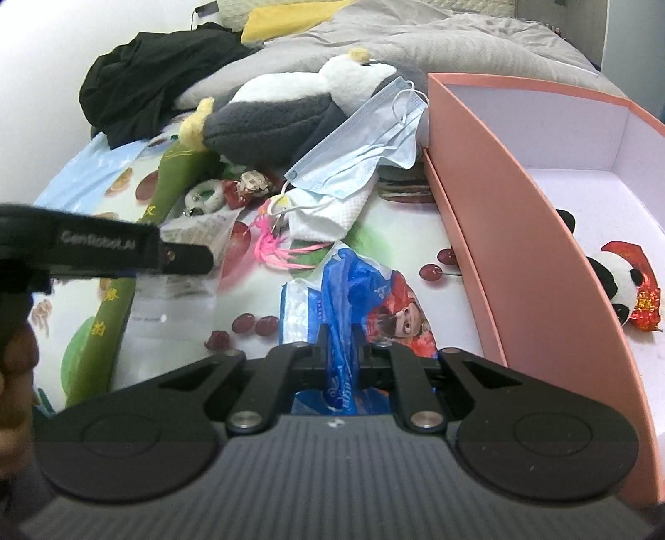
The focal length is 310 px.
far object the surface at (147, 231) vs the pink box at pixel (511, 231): pink box at pixel (511, 231)
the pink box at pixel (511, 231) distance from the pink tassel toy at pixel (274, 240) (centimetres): 20.9
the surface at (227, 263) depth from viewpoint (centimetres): 28.0
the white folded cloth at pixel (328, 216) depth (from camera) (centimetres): 26.2
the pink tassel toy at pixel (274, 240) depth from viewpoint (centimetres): 28.8
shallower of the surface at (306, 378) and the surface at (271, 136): surface at (306, 378)
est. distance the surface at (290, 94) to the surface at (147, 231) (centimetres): 28.0
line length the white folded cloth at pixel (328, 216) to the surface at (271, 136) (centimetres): 12.5
